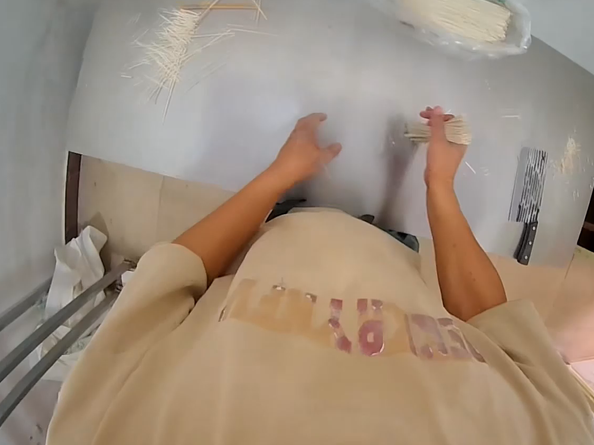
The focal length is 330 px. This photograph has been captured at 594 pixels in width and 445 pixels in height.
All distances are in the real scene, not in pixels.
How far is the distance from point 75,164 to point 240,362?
1.68m

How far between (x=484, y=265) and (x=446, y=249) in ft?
0.21

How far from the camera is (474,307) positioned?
40.4cm

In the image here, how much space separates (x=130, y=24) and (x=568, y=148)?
1.17 metres

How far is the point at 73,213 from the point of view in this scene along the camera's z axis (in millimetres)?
1450

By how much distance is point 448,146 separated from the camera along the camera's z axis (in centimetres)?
47.3

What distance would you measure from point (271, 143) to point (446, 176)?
0.39 m

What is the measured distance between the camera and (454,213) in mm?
471

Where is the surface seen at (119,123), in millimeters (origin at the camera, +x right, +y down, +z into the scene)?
(-445, -233, 685)

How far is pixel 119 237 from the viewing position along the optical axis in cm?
149.9

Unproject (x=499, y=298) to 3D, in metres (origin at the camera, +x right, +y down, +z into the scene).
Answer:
(0.295, 0.117, 0.405)

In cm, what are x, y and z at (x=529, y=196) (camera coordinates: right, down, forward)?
(57.6, -6.2, 65.9)

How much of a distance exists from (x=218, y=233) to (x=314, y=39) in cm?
49.6

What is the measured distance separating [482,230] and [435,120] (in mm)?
1014

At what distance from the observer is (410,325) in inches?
11.02

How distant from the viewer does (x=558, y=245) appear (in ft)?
2.28

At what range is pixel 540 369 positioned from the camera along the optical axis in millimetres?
238

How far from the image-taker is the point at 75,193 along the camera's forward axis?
144.6cm
